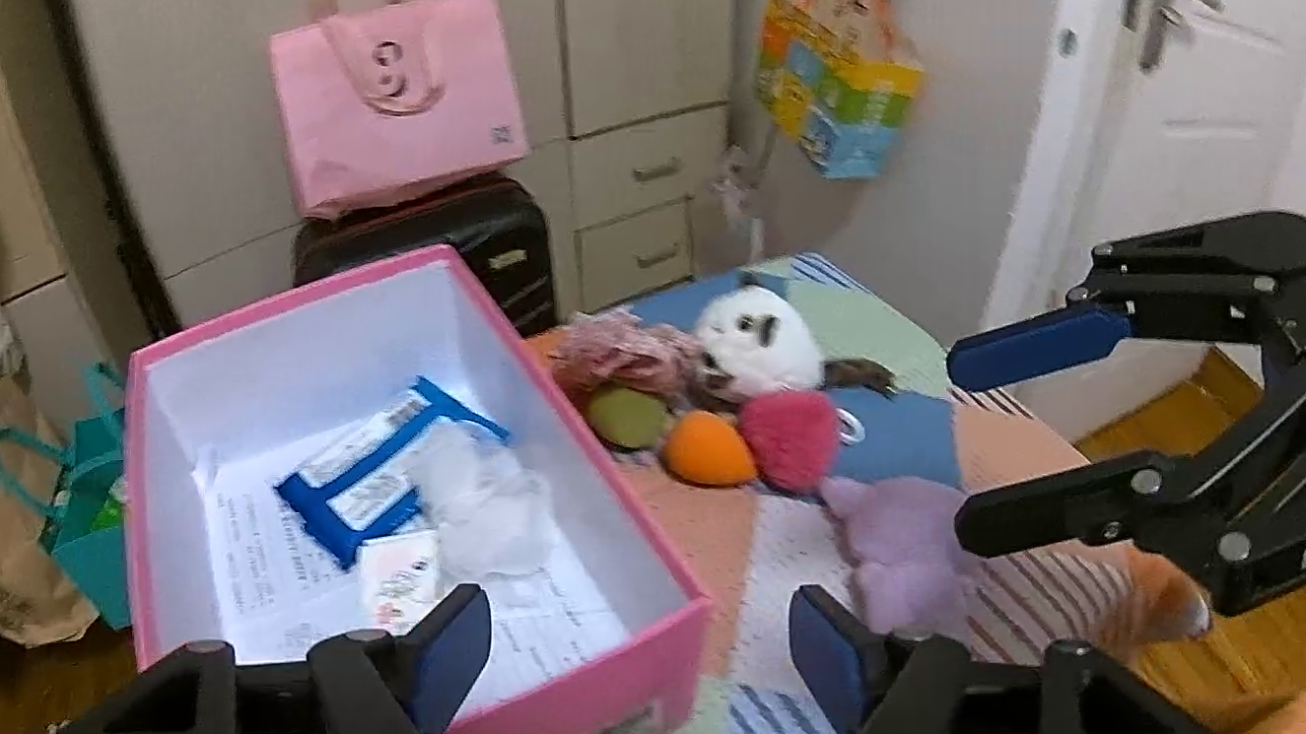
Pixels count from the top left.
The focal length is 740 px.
> Which side edge of the image, left or right, would the small tissue packet at x=398, y=574 reach if pushed sideways along the longest route out?
right
> In a 1x2 grid whose cells are indexed by decreasing x, which cell contains the lilac plush toy, column 0 or column 1?
column 0
> Would lifting the lilac plush toy straight up in the picture leave it on the right side of the image?
yes
> In this photo, which way should my eyes move to go from the blue wipes pack to the green ball at x=625, y=417, left or right?
right
> Would choosing the blue wipes pack be an error if the request was for whichever of the blue wipes pack and the white plush panda is further left in the image?
no
> With the gripper at the image centre, which of its sides is more likely to bump the small tissue packet at x=398, y=574, left or right?
left
